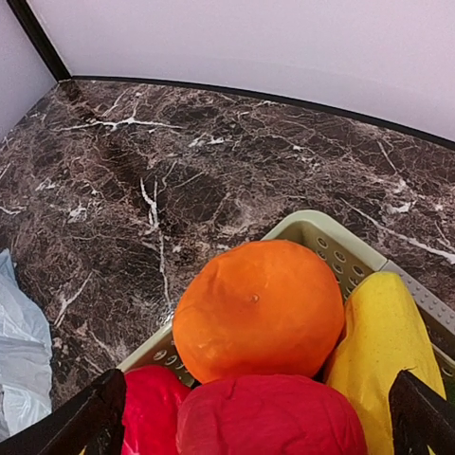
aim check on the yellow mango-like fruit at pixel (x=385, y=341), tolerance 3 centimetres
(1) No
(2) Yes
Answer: (1) No
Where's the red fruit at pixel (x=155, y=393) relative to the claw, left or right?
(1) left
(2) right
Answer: (1) left
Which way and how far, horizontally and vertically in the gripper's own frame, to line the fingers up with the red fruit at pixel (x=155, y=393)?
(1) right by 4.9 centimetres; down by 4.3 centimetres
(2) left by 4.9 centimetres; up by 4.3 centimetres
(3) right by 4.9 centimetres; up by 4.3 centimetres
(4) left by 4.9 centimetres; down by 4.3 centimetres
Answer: (4) left by 4.9 centimetres; down by 4.3 centimetres
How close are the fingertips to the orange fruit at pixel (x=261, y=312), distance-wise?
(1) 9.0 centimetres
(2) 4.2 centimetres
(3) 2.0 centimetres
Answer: (2) 4.2 centimetres
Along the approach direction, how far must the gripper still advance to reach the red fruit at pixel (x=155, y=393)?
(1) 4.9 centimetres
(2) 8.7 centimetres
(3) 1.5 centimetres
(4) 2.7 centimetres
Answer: (4) 2.7 centimetres
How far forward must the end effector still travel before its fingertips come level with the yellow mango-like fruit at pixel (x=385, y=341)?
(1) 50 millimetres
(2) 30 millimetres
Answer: (2) 30 millimetres
